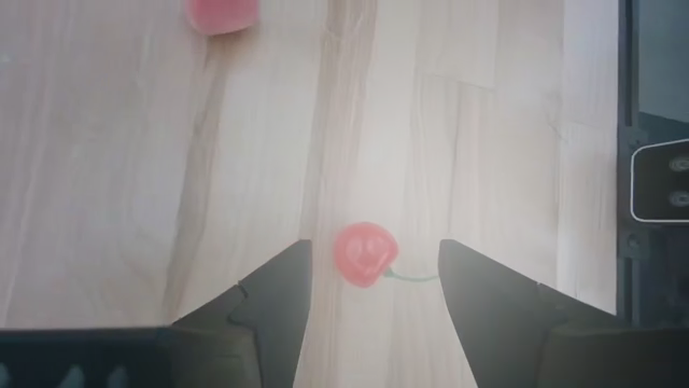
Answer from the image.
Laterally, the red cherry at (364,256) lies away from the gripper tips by 0.4 cm left.
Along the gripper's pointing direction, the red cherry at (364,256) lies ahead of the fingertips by 2.3 cm.
